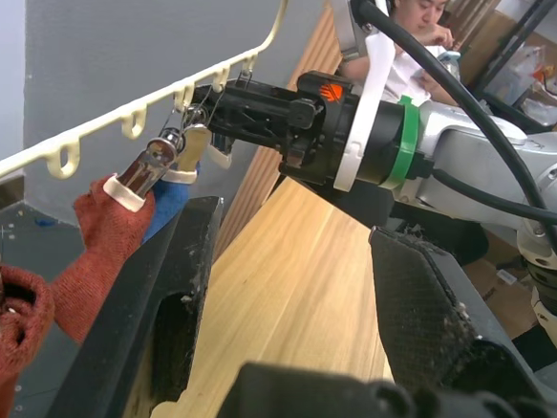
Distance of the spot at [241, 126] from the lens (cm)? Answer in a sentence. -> The depth of the spot at [241, 126] is 20.5cm.
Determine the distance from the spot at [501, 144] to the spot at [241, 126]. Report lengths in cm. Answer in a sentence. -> In the real scene, the spot at [501, 144] and the spot at [241, 126] are separated by 12.8cm, point to point.
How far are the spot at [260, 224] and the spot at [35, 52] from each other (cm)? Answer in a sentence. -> The distance from the spot at [260, 224] to the spot at [35, 52] is 70.2cm.
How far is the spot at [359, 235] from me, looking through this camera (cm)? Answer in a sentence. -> The spot at [359, 235] has a depth from the camera of 65.3cm.
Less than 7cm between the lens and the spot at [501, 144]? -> No.
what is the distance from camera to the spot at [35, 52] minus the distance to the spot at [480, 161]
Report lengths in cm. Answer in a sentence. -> Relative to the camera, the spot at [35, 52] is deeper than the spot at [480, 161] by 65.1cm.
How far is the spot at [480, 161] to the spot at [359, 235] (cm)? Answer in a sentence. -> The straight-line distance between the spot at [480, 161] and the spot at [359, 235] is 45.7cm.
